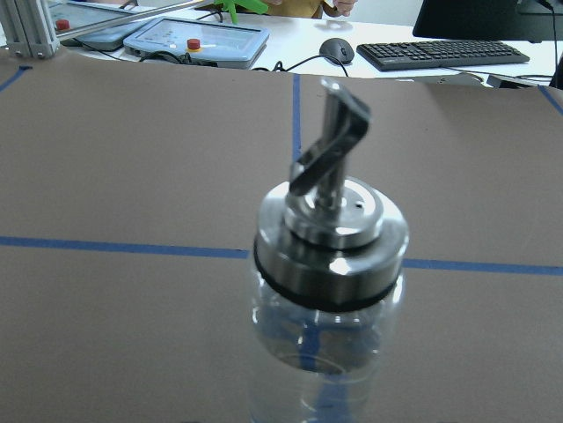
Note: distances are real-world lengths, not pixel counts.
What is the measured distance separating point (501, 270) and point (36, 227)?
408mm

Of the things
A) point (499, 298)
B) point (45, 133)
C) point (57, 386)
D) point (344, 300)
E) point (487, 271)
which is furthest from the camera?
point (45, 133)

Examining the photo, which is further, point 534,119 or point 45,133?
point 534,119

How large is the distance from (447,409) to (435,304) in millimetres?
83

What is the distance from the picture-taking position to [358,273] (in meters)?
0.120

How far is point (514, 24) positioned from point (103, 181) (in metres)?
0.754

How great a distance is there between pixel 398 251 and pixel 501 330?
9.20 inches

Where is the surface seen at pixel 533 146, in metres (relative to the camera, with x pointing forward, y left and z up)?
(0.525, -0.325, 0.082)

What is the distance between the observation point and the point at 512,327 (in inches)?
12.18

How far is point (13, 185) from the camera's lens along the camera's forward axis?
396mm

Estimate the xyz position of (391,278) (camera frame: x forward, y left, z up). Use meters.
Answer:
(0.129, -0.034, -0.022)

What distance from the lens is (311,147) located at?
0.407 feet

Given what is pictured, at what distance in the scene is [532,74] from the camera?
3.243 feet

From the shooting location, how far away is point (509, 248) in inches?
14.80

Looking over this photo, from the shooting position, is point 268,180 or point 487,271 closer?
point 487,271

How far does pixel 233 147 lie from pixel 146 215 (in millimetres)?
142

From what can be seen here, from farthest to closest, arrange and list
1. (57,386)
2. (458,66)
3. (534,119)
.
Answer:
(458,66), (534,119), (57,386)

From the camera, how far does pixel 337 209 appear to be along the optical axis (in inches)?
5.08

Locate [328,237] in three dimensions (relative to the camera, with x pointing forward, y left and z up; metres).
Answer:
(0.122, -0.014, -0.008)

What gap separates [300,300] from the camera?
0.127 meters

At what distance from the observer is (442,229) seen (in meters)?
0.390

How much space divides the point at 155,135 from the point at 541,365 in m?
0.435

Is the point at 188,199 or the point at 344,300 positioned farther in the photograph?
the point at 188,199
